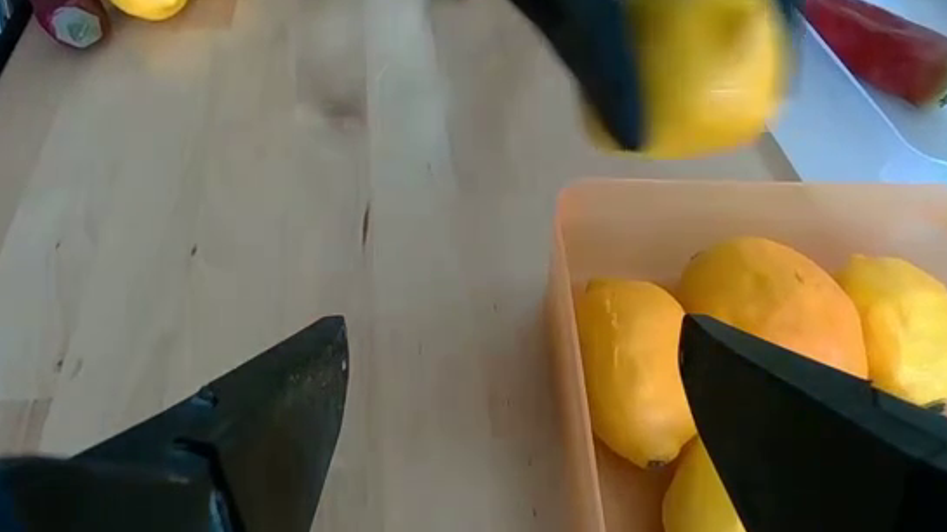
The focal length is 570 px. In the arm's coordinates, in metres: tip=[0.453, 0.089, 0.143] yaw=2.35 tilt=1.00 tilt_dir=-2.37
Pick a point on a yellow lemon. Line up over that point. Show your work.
Yellow lemon: at (920, 345)
Spot straight below the gripper: (480, 512)
Gap right in the image ≈ 0.174 m
Gap up in the image ≈ 0.054 m
Image right, in the arm's axes = (cos(yaw), sin(yaw)) = (cos(2.35), sin(2.35)) = (-0.703, 0.711)
Image up, in the arm's axes = (-sin(yaw), cos(yaw)) = (-0.711, -0.703)
Move = gap right × image right + gap up × image up = 0.174 × (-0.703, 0.711) + 0.054 × (-0.711, -0.703) = (-0.161, 0.086) m
Goal = tip + move = (0.453, 0.089) + (-0.161, 0.086) = (0.292, 0.175) m
Length of the move = √((-0.161)² + 0.086²) = 0.183 m
Already lined up (within 0.02 m)? 0.183 ≥ 0.02, so no
